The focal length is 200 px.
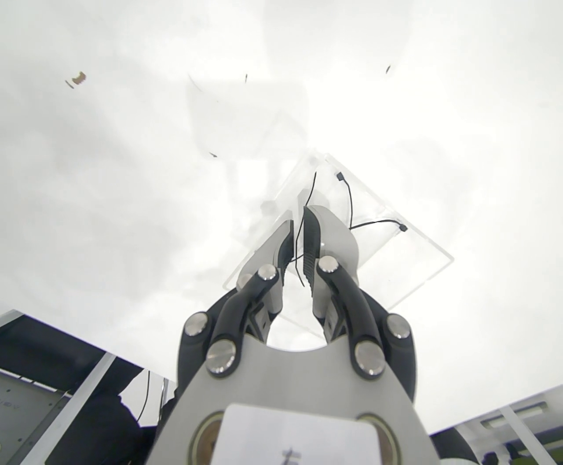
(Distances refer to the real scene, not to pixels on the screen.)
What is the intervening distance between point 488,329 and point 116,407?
1010 millimetres

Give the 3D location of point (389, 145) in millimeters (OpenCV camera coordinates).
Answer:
(57, -45, 123)

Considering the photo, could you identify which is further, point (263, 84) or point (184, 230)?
point (184, 230)

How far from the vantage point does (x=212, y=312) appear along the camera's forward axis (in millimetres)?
77

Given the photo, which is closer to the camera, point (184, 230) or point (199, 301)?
point (184, 230)

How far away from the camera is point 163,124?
0.118 meters

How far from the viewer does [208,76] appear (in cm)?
10.8

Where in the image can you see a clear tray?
(411, 269)

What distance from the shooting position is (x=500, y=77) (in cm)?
10.8

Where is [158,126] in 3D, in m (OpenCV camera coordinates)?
(-0.085, -0.055, 0.118)

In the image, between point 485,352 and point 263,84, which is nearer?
point 263,84

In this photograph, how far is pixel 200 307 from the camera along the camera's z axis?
0.180 meters

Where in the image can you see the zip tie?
(296, 249)

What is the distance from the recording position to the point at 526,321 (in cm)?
18.7

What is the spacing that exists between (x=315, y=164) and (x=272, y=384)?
0.362ft

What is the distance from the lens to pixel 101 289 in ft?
0.557

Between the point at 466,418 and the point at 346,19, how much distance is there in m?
0.457

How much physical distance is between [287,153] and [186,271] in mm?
128

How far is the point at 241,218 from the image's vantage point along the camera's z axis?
0.471ft
